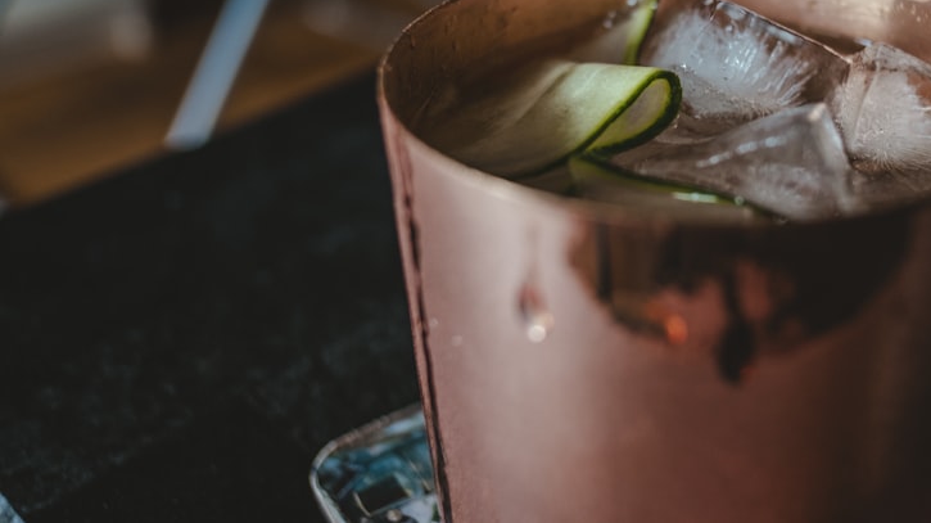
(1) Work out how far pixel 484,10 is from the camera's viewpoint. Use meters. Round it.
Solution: About 0.23 m from the camera.
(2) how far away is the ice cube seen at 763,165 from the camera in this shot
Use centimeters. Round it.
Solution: Close to 21 cm.
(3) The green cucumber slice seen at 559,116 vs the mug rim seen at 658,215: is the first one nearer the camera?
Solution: nope
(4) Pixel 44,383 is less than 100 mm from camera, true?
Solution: nope
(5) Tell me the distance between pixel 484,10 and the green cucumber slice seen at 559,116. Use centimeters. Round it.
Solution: Around 2 cm.
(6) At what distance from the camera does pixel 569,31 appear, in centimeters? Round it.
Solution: Close to 24 cm.
